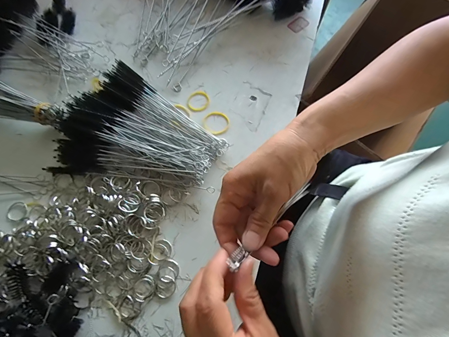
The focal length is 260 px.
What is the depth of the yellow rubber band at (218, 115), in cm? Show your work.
Endpoints: (203, 122), (229, 122)
Actual span ≈ 3.9 cm
Span in pixels = 229 - 203 = 26 px
Distance from the camera = focal length × actual span / span in pixels = 260 × 3.9 / 26 = 39.0 cm
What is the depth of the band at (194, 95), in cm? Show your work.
Endpoints: (187, 101), (209, 101)
Actual span ≈ 3.4 cm
Span in pixels = 209 - 187 = 22 px
Distance from the camera = focal length × actual span / span in pixels = 260 × 3.4 / 22 = 40.2 cm
